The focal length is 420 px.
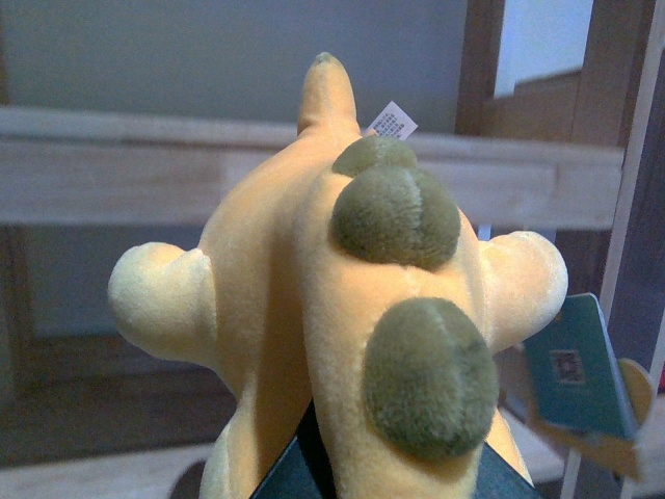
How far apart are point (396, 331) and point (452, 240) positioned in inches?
0.77

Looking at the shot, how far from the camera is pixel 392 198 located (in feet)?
0.211

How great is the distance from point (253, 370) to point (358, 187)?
7.5 centimetres

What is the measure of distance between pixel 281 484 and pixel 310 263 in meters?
0.034

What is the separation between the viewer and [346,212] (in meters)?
0.067

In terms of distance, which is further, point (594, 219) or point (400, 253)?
point (594, 219)

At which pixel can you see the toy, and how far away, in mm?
[312, 312], 70 mm

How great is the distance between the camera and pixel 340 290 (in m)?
0.066

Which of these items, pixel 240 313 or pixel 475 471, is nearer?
pixel 475 471

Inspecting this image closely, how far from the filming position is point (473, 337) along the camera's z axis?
5.9 centimetres

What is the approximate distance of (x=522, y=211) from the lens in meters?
0.379

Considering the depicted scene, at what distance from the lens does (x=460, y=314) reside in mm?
62

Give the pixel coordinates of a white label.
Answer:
(392, 121)

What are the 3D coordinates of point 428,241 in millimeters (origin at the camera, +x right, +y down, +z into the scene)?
(15, -2, 65)

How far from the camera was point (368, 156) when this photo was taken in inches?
3.16

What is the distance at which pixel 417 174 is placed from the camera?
0.068 m

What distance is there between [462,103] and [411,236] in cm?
69.6

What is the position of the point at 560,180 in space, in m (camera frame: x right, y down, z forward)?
(0.214, -0.069, 0.384)

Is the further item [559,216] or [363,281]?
[559,216]
